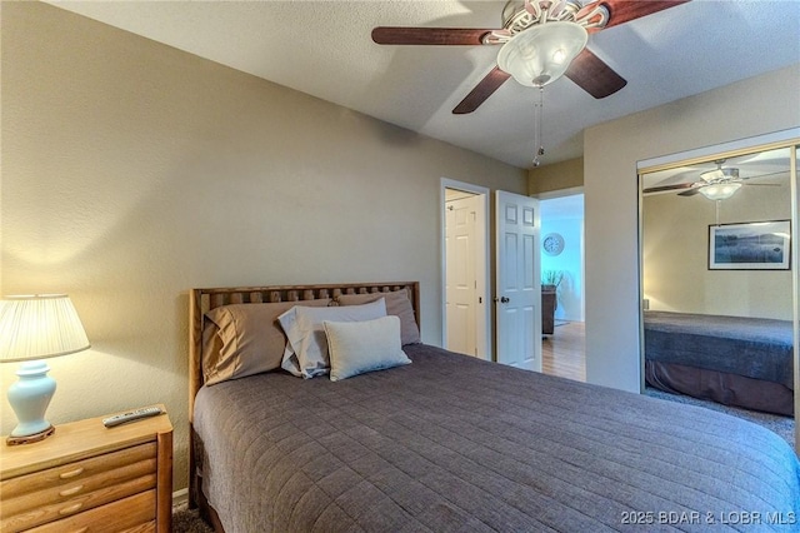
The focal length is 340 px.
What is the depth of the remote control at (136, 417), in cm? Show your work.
Edges: (103, 424), (163, 408)
Physical size parallel to the image plane ≈ 29.6 cm
Size in pixels = √((163 − 103)² + (424 − 408)²) = 62 px
Depth = focal length × physical size / size in pixels = 340 × 29.6 / 62 = 162.3 cm
